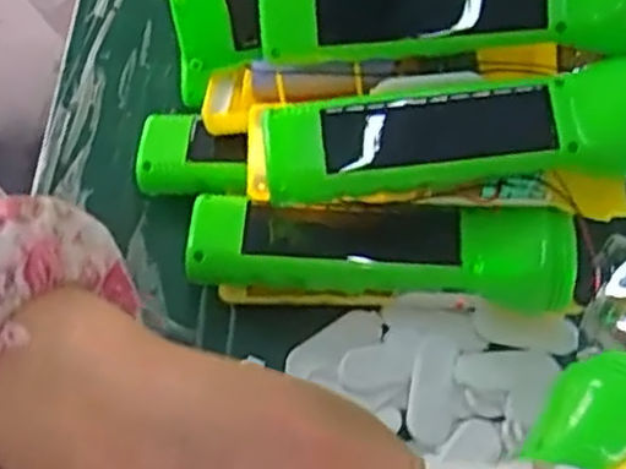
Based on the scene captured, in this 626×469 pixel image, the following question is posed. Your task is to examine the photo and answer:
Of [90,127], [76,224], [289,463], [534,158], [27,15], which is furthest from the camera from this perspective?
[27,15]

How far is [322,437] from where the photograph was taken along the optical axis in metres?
0.21

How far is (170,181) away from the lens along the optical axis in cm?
38.5

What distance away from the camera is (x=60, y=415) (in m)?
0.22

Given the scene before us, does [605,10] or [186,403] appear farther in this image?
[605,10]

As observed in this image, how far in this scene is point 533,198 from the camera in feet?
1.12

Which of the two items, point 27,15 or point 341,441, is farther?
point 27,15

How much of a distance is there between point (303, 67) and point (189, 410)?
0.18m

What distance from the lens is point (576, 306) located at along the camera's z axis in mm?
366

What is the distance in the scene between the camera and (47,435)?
0.752 ft

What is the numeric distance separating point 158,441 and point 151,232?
0.639ft

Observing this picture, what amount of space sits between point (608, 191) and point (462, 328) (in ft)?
0.28

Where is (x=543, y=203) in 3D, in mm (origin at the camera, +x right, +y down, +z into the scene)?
(94, -13, 344)

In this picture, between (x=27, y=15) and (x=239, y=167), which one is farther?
(x=27, y=15)

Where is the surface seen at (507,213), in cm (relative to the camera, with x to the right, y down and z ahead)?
(8.3, -0.9, 35.7)

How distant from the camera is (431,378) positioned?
13.81 inches

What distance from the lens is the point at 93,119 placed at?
0.42 m

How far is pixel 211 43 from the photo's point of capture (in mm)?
388

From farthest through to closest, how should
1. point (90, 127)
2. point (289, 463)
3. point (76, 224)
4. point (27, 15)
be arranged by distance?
point (27, 15), point (90, 127), point (76, 224), point (289, 463)

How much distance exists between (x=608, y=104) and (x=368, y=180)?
101 mm

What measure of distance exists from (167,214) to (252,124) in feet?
0.22

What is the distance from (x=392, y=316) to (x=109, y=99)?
188mm

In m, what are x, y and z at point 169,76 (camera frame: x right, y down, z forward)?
(-0.075, -0.083, 0.431)
